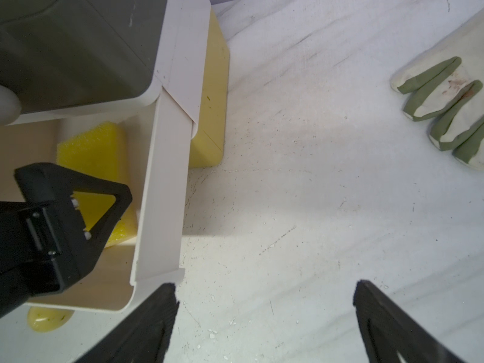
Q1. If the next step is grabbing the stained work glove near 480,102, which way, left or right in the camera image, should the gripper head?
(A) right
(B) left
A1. A

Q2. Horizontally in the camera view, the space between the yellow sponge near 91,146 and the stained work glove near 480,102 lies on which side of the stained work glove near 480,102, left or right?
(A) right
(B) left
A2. B

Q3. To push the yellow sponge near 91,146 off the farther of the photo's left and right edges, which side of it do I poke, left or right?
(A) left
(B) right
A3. A

